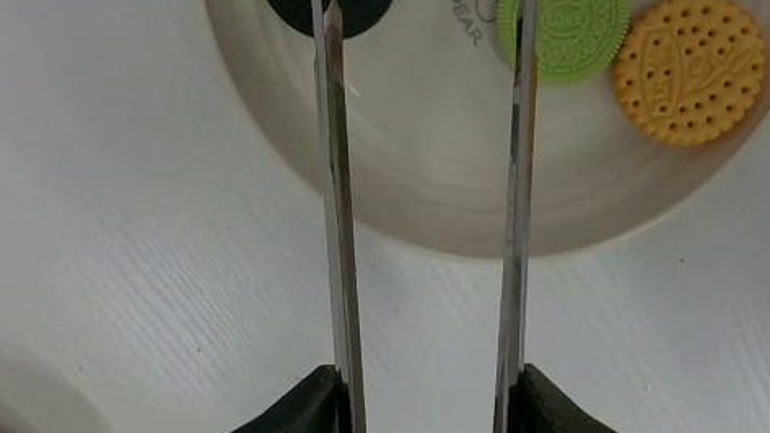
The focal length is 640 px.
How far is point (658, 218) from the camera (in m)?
0.219
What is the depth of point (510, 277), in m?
0.247
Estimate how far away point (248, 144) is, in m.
0.236
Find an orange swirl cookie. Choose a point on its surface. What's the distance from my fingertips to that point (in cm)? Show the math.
Where the fingertips would meet: at (425, 381), depth ≈ 14.9 cm
Orange swirl cookie: at (691, 62), depth ≈ 20.7 cm
Ahead = object depth - fingertip depth = 20.7 - 14.9 = 5.8 cm
Right of the fingertips ≈ 8.7 cm
Down from the fingertips ≈ -9.7 cm
Total distance = sqrt(ahead^2 + right^2 + down^2) = sqrt(5.8^2 + 8.7^2 + (-9.7)^2) = 14.3 cm
